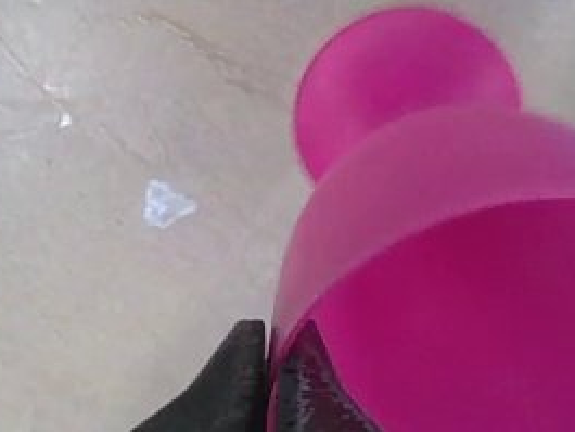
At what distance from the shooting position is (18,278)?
0.285 meters

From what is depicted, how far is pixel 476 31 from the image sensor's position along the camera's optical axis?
0.272 m

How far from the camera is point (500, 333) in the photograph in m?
0.184

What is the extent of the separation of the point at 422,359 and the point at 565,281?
0.115 feet

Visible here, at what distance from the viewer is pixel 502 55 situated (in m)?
0.276

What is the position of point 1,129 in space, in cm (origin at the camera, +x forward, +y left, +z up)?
(26.5, 8.8, 2.7)

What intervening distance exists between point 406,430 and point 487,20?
15.2cm

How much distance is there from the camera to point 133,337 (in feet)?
0.984

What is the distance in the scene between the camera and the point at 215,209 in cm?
28.5

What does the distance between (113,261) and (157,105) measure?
0.185ft

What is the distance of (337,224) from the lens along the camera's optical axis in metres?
0.134

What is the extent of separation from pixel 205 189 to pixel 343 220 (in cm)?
15.3

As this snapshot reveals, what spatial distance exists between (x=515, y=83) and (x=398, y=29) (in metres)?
0.046

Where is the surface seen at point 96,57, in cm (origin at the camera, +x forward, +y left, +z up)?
(26.0, 5.8, 4.9)

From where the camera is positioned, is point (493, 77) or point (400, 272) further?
point (493, 77)

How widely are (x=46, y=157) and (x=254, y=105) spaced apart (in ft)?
0.223

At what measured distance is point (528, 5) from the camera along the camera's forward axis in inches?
10.73

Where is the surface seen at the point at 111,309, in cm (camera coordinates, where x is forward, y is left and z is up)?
(29.4, 6.0, -3.2)

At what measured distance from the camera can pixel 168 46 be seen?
262 millimetres
